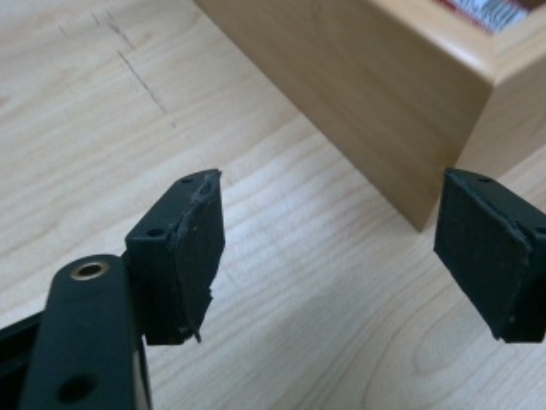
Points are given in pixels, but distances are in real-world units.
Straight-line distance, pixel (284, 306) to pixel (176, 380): 42 mm.
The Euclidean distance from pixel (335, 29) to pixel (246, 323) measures 104 mm.
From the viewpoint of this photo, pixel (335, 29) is 120 mm away.
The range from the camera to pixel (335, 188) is 155 mm.
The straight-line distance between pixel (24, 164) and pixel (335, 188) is 144 mm.
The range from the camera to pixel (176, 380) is 124 mm.
